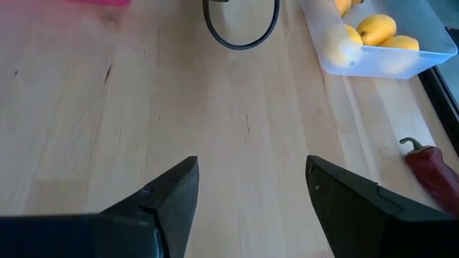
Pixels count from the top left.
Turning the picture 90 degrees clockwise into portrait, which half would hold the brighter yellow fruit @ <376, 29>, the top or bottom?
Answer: bottom
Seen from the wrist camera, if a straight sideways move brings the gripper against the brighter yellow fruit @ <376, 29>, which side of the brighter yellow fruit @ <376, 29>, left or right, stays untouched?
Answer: right
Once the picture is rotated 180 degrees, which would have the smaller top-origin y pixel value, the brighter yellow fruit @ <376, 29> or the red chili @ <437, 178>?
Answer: the red chili
